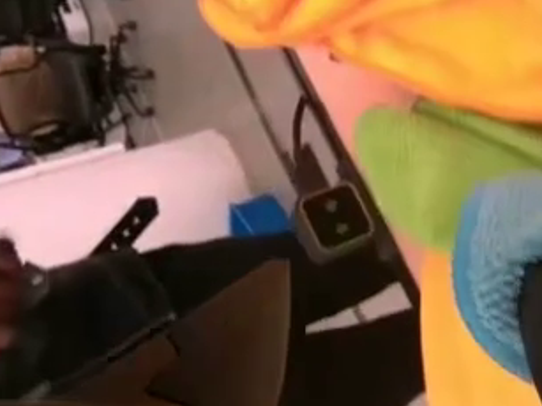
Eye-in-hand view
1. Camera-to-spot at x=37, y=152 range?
around 3.847 metres
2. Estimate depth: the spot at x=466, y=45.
around 0.256 metres
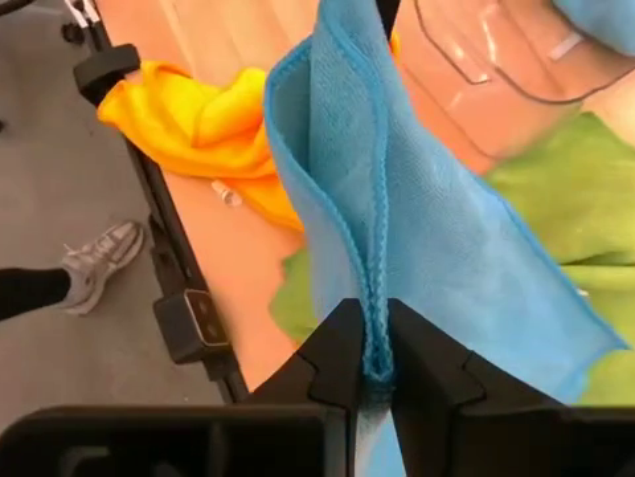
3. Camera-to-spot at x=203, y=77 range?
around 0.388 metres
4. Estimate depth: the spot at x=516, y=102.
around 0.348 metres
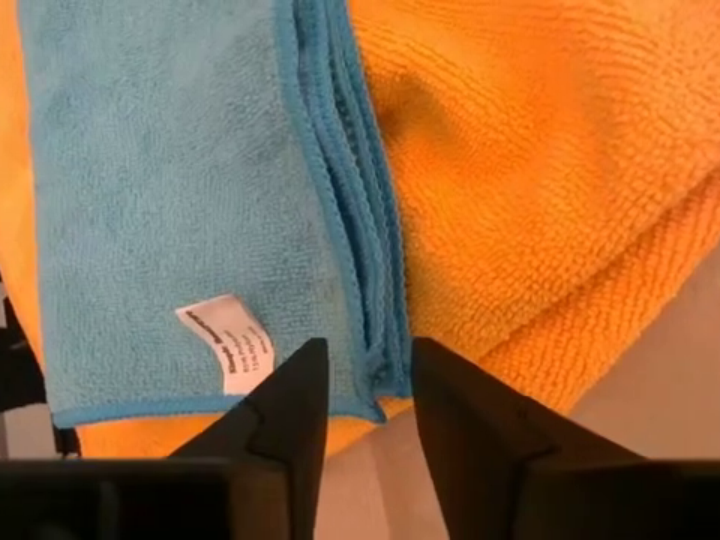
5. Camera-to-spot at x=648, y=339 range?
around 0.117 metres
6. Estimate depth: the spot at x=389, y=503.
around 0.146 metres
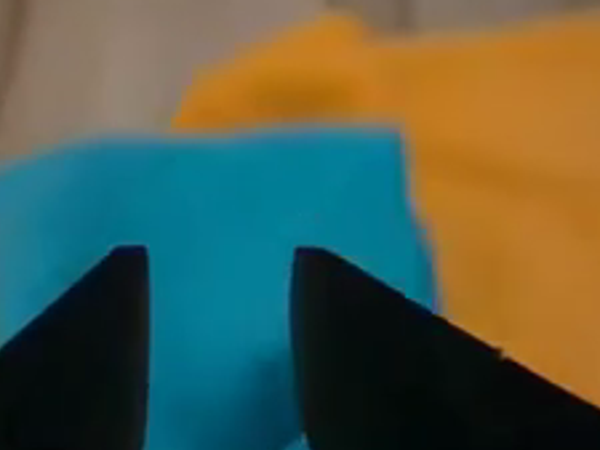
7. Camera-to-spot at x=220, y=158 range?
around 0.304 metres
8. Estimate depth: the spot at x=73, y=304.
around 0.084 metres
